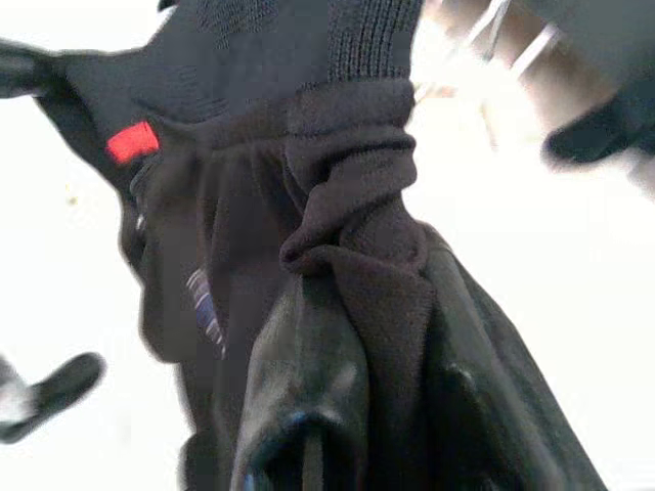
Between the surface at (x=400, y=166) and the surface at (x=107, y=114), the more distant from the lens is the surface at (x=107, y=114).
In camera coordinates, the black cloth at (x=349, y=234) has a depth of 0.069 m.
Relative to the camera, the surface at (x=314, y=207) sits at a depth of 0.073 m.
